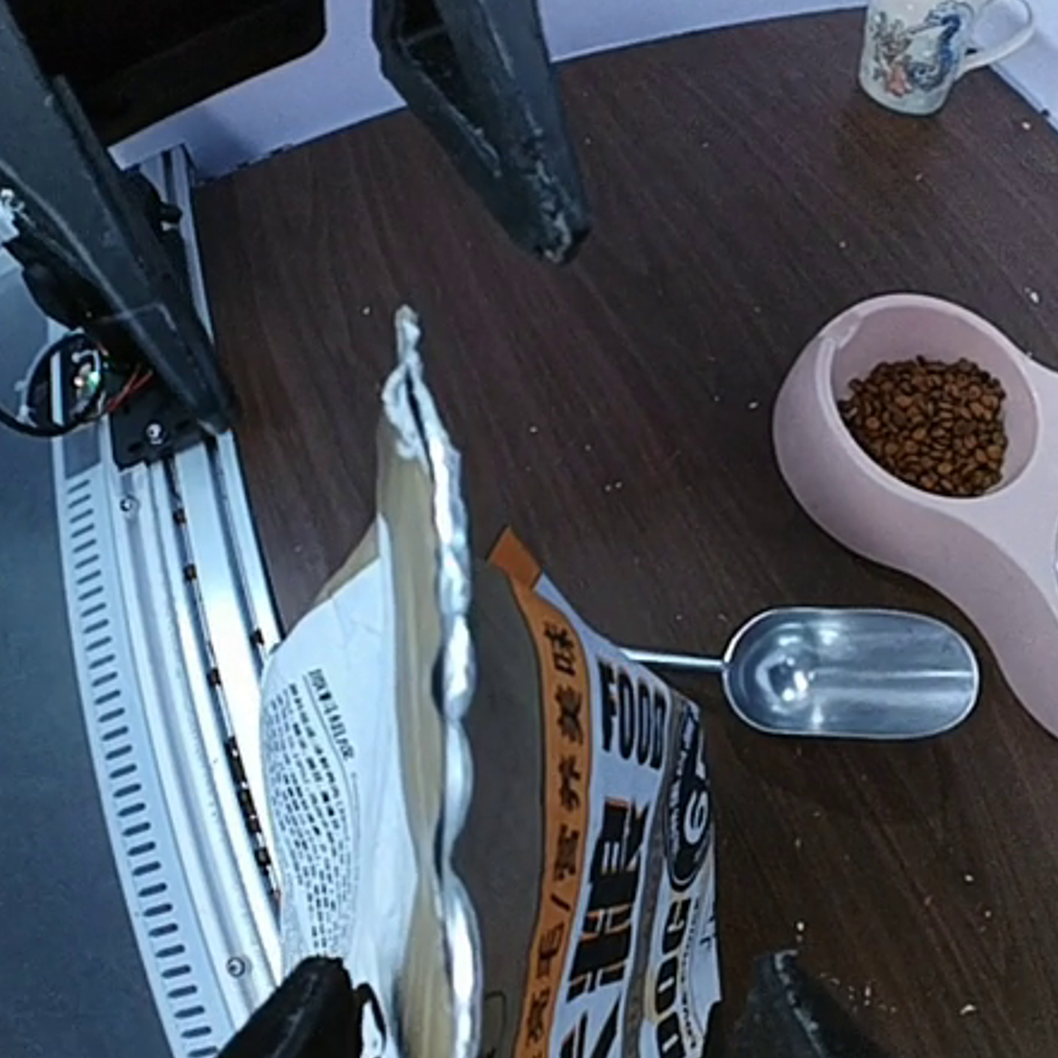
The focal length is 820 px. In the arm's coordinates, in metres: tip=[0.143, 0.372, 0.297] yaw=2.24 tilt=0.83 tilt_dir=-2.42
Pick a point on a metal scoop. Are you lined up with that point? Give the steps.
Metal scoop: at (848, 675)
Where the gripper would land if lowered straight down: (585, 928)
Error right in the picture ≈ 0.123 m
Error up in the picture ≈ 0.104 m
Picture right, in the arm's axes = (cos(yaw), sin(yaw)) = (cos(2.24), sin(2.24)) = (-0.620, 0.784)
Picture up, in the arm's axes = (-sin(yaw), cos(yaw)) = (-0.784, -0.620)
Move = error right · picture right + error up · picture up = 0.123 · (-0.620, 0.784) + 0.104 · (-0.784, -0.620) = (-0.158, 0.032) m
Target = tip + move = (0.143, 0.372) + (-0.158, 0.032) = (-0.015, 0.404) m
Distance to move = √((-0.158)² + 0.032²) = 0.161 m
Lined up (within 0.02 m)? 0.161 ≥ 0.02, so no
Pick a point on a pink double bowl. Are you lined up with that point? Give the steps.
Pink double bowl: at (956, 555)
Where the gripper would land if lowered straight down: (585, 928)
Error right in the picture ≈ 0.194 m
Error up in the picture ≈ 0.164 m
Picture right, in the arm's axes = (cos(yaw), sin(yaw)) = (cos(2.24), sin(2.24)) = (-0.620, 0.784)
Picture up, in the arm's axes = (-sin(yaw), cos(yaw)) = (-0.784, -0.620)
Move = error right · picture right + error up · picture up = 0.194 · (-0.620, 0.784) + 0.164 · (-0.784, -0.620) = (-0.249, 0.050) m
Target = tip + move = (0.143, 0.372) + (-0.249, 0.050) = (-0.106, 0.422) m
Distance to move = √((-0.249)² + 0.050²) = 0.254 m
Lined up (within 0.02 m)? 0.254 ≥ 0.02, so no
